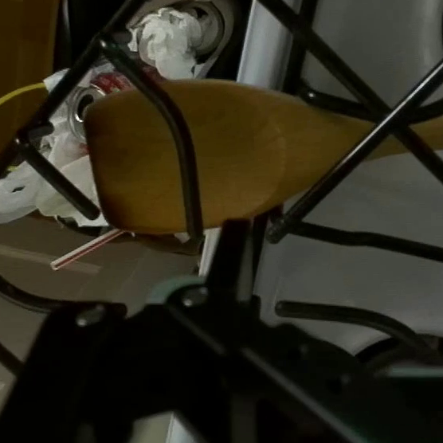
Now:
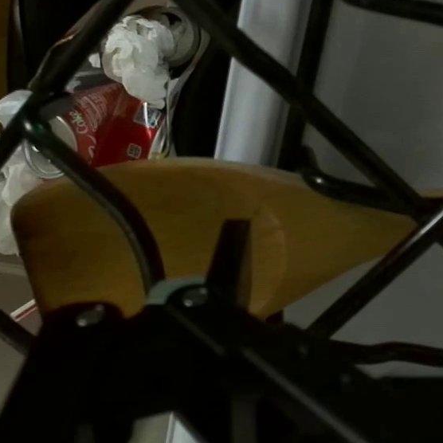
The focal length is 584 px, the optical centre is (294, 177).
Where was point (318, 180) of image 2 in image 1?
[311, 95]
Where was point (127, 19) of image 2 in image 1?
[161, 10]
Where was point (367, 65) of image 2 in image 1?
[353, 20]
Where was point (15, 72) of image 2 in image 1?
[61, 56]
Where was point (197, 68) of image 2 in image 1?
[220, 58]
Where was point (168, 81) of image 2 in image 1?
[195, 66]
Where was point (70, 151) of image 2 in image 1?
[133, 61]
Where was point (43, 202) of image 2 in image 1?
[108, 106]
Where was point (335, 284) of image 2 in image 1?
hidden
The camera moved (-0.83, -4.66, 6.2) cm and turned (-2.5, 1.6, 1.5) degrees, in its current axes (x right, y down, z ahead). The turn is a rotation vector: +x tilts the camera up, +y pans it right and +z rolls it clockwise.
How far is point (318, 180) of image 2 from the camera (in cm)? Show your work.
In image 1: (311, 95)
Lens distortion: small
With the camera's turn undone = (311, 95) rotated by (2.5, -1.6, -1.5) degrees = (292, 69)
Parallax in y = 69 - 180 = -111 px
Pixels from centre = 69 - 177 = -108 px
Depth = (focal length * move down - pixels from centre * move ahead) / parallax = (584 * (-4.66) - (-108) * 6.2) / (-111) = (-2721.44 - (-669.6)) / (-111) = -2051.84 / (-111) = 18.5 cm
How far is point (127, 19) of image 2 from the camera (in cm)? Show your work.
In image 1: (161, 10)
Lens distortion: small
With the camera's turn undone = (161, 10) rotated by (2.5, -1.6, -1.5) degrees = (137, -15)
Parallax in y = -15 - 19 = -34 px
Pixels from centre = -15 - 177 = -192 px
Depth = (focal length * move down - pixels from centre * move ahead) / parallax = (584 * (-4.66) - (-192) * 6.2) / (-34) = (-2721.44 - (-1190.4)) / (-34) = -1531.04 / (-34) = 45.0 cm
